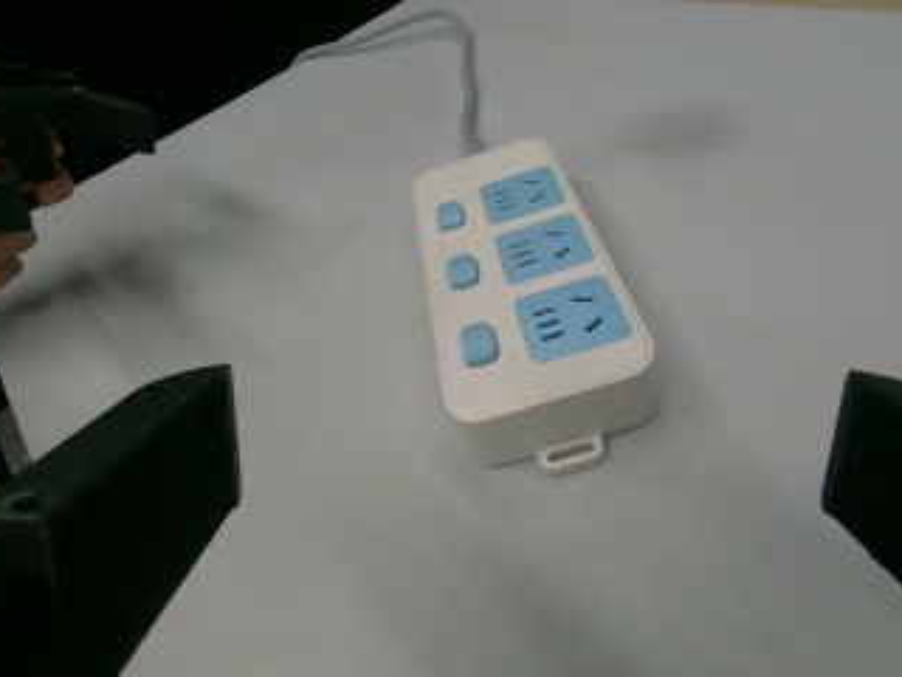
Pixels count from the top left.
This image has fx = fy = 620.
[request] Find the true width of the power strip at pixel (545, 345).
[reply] ~7.0 centimetres
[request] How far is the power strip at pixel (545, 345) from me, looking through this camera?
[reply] ~20.8 centimetres
